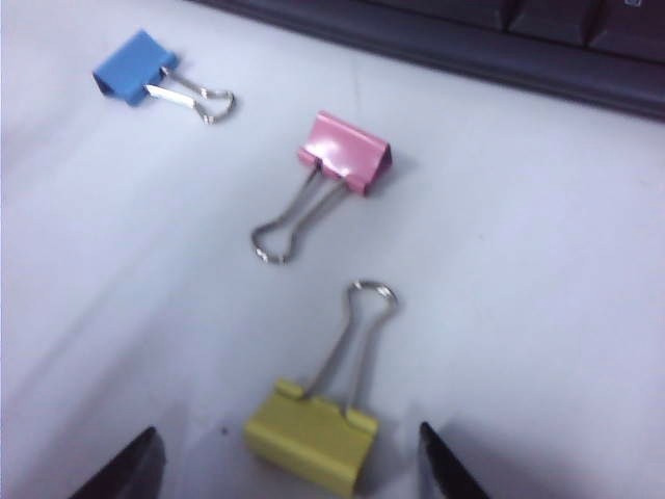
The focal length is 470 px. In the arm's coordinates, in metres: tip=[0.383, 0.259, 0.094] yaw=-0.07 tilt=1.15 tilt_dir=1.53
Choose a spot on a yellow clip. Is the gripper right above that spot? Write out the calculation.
Yellow clip: pixel (298, 430)
Where the gripper would land: (298, 437)
Error right in the image: about 0.000 m
Error up in the image: about 0.002 m
Image right, in the arm's axes = (cos(yaw), sin(yaw)) = (cos(-0.07), sin(-0.07)) = (0.998, -0.070)
Image up, in the arm's axes = (-sin(yaw), cos(yaw)) = (0.070, 0.998)
Move = error right * image right + error up * image up = 0.000 * (0.998, -0.070) + 0.002 * (0.070, 0.998) = (0.000, 0.002) m
Target = tip + move = (0.383, 0.259) + (0.000, 0.002) = (0.383, 0.261) m
Distance to move = sqrt(0.000^2 + 0.002^2) = 0.002 m
Lined up (within 0.02 m)? 0.002 < 0.02, so yes
